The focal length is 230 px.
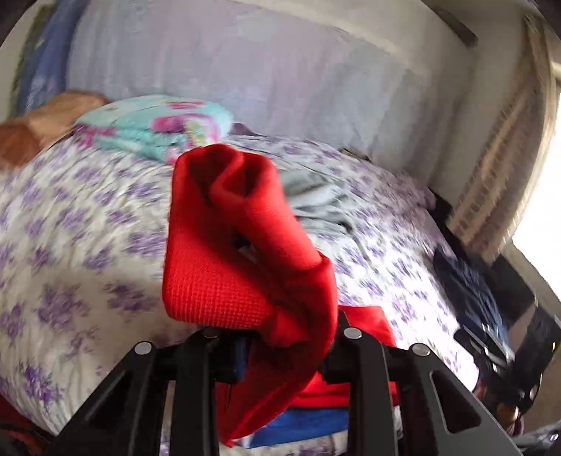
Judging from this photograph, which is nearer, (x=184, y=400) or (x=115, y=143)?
(x=184, y=400)

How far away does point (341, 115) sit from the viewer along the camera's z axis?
32.39 inches

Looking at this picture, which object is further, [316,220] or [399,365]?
[316,220]

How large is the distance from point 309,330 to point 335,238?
44.9cm

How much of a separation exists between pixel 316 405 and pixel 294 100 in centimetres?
93.9

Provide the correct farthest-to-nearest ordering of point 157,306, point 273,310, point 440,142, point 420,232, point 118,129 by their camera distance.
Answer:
point 440,142, point 420,232, point 118,129, point 157,306, point 273,310

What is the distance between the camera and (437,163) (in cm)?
96.5

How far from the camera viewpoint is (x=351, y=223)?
526 millimetres

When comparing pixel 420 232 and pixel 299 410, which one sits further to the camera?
pixel 420 232

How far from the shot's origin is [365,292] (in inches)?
14.97

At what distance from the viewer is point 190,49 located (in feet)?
2.08

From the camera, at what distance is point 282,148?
0.84m

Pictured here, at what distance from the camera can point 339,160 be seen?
867mm

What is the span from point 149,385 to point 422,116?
1220 millimetres

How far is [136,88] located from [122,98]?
0.09 metres

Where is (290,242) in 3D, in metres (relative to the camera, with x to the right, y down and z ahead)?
(0.003, 0.004, 0.068)

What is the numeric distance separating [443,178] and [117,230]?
1.32 metres

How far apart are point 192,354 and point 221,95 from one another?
94.1 centimetres

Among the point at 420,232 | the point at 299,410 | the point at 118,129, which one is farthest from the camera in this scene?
the point at 420,232

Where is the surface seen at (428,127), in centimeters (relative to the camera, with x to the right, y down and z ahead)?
(73.2, -50.7, 87.5)

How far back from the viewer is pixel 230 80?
74.6 centimetres

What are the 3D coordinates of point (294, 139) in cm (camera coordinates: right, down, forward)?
(5.7, -35.4, 86.4)

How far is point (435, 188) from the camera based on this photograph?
993mm
